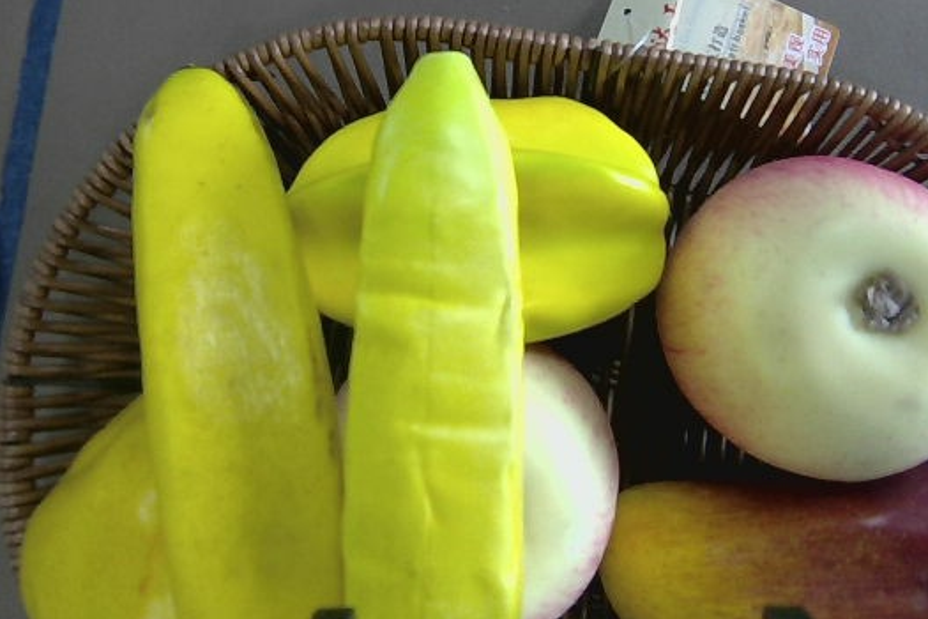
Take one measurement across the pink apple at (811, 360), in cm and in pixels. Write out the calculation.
Actual size ≈ 7.6 cm
Endpoints: (762, 459), (903, 178)
Apparent size = √((903 - 762)² + (459 - 178)²) = 314 px
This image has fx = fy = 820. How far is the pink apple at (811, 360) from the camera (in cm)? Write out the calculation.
Depth = focal length × actual size / apparent size = 820 × 7.6 / 314 = 19.8 cm
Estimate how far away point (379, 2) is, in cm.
27.3
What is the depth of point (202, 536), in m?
0.16
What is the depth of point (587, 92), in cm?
23.4
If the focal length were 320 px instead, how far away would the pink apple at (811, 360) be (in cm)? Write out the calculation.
Depth = focal length × actual size / apparent size = 320 × 7.6 / 314 = 7.7 cm
